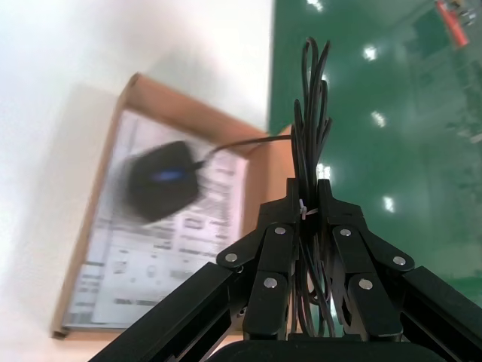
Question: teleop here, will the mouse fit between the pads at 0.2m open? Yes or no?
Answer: Yes.

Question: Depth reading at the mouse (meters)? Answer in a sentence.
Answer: I'd say 0.350m.

